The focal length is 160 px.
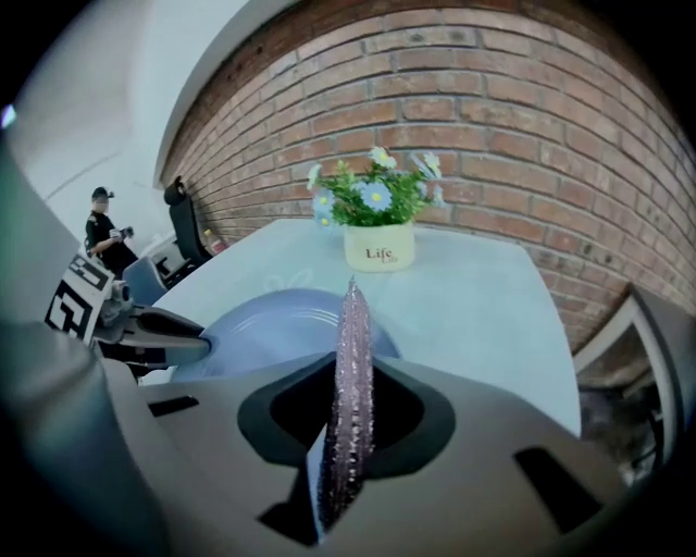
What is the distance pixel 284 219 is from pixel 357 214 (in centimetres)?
47.5

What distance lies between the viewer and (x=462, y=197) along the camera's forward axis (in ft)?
1.013

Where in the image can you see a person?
(106, 235)

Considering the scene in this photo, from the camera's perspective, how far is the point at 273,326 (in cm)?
19.7

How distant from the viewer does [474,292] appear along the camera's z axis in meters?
0.205

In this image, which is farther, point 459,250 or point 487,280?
point 459,250

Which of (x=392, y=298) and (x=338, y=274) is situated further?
(x=338, y=274)

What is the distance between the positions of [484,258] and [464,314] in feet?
0.516

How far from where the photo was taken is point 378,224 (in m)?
0.228

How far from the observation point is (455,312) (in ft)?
0.612

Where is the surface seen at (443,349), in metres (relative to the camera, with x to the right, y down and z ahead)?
(0.100, 0.080, 0.155)

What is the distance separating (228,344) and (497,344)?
12.83 inches

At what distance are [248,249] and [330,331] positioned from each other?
0.383 m

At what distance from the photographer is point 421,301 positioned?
8.23 inches

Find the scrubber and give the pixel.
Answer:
(351,381)

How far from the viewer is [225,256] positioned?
1.357 feet

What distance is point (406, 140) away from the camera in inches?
11.47

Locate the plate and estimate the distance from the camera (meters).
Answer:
(268, 333), 0.191 meters

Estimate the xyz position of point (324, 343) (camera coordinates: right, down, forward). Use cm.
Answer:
(-2.8, 7.5, 17.3)

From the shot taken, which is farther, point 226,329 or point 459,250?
point 459,250
